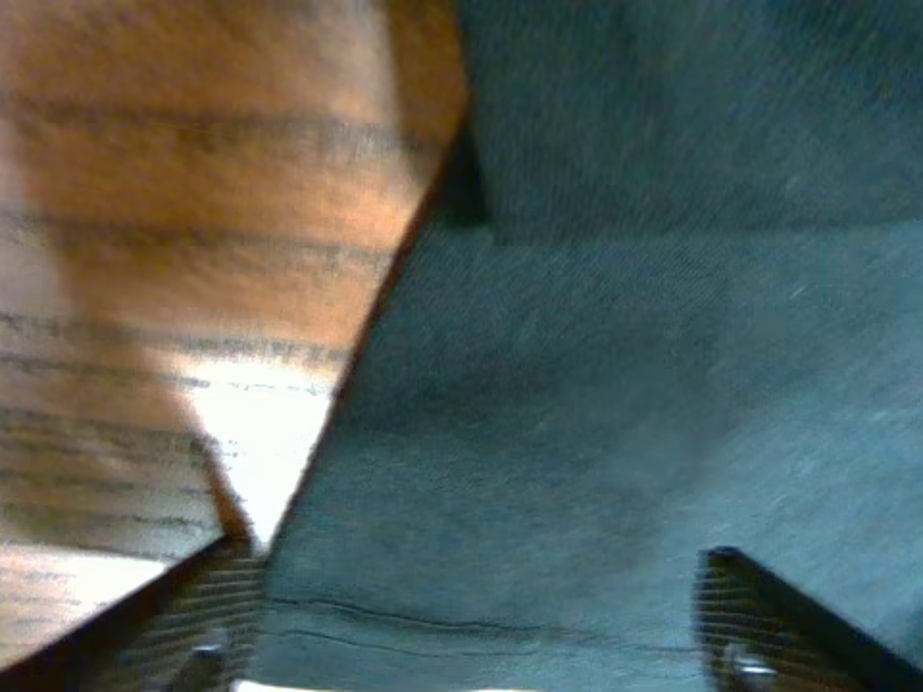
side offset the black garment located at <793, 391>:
right 0.051 metres
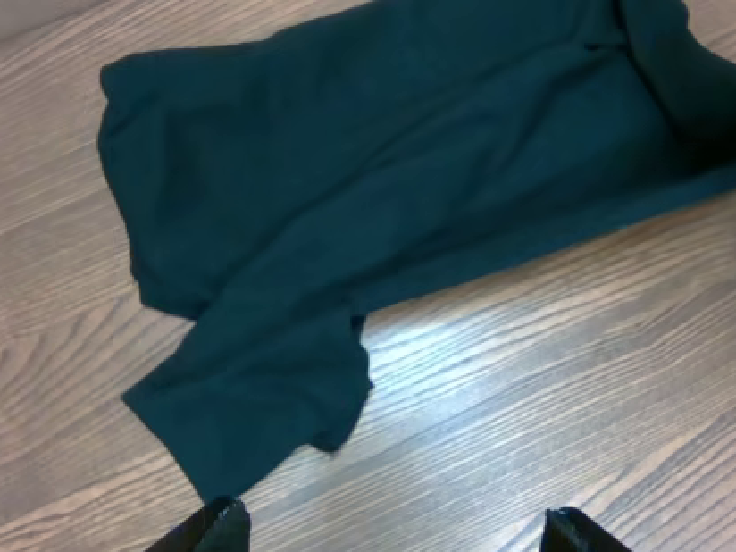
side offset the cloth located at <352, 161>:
left 0.039 metres
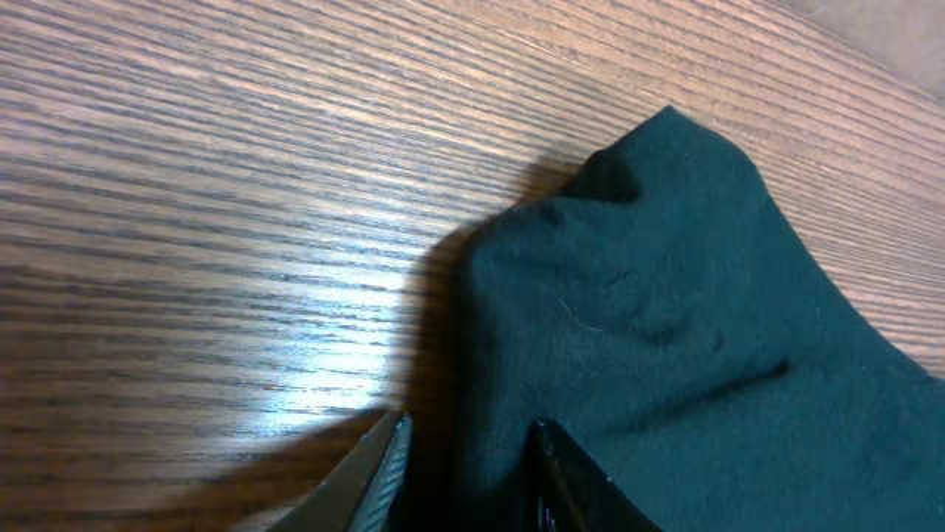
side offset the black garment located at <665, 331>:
right 0.055 metres
